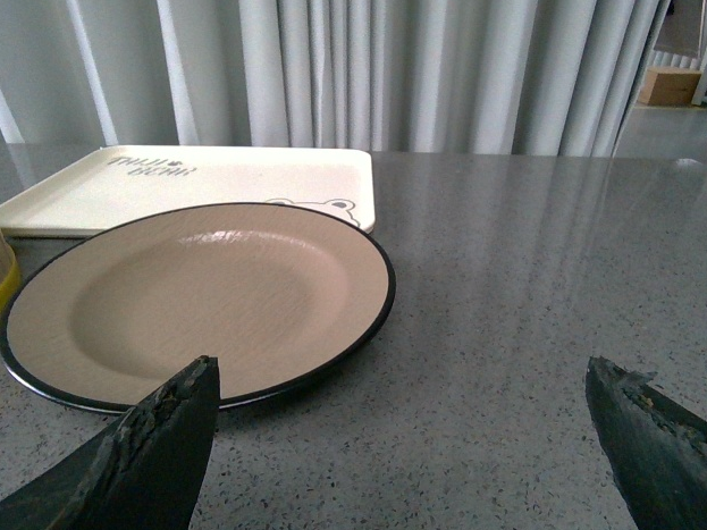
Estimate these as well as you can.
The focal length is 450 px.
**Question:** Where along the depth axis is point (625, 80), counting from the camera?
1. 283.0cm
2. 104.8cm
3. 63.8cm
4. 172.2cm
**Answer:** 3. 63.8cm

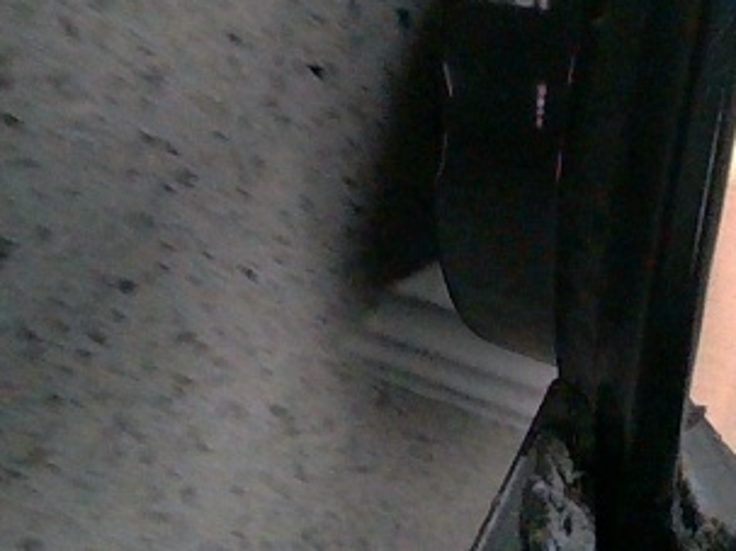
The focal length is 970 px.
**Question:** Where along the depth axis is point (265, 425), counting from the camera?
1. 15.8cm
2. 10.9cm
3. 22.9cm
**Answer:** 1. 15.8cm

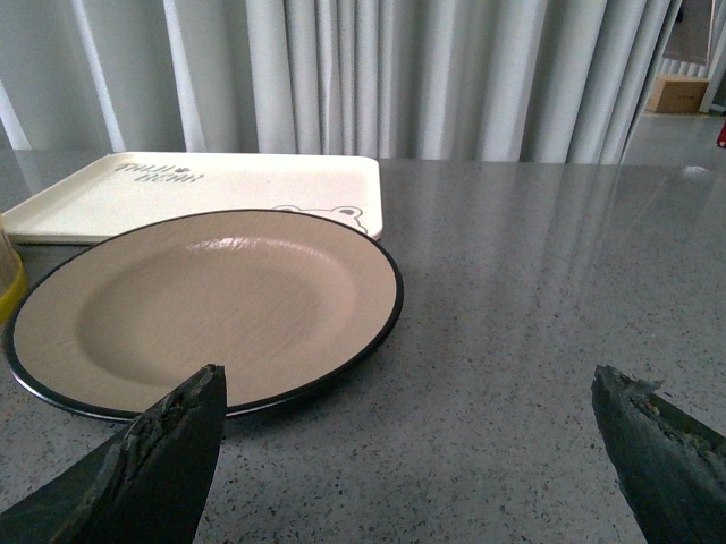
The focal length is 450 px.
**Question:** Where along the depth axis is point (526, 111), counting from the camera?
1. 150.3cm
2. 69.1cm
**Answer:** 2. 69.1cm

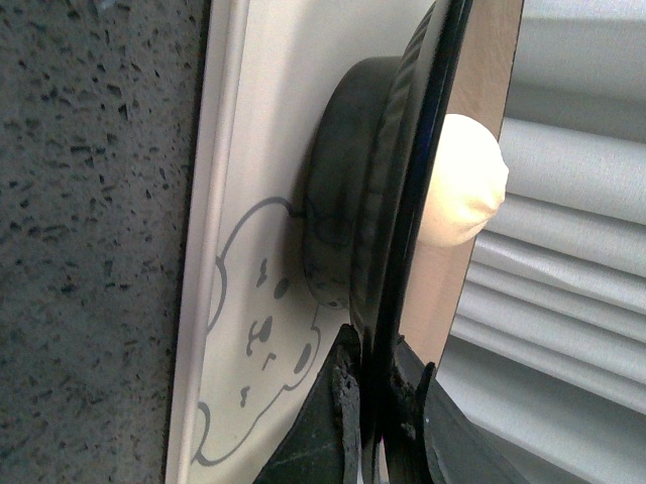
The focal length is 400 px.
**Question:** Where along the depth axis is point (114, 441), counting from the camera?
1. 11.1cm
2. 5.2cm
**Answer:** 1. 11.1cm

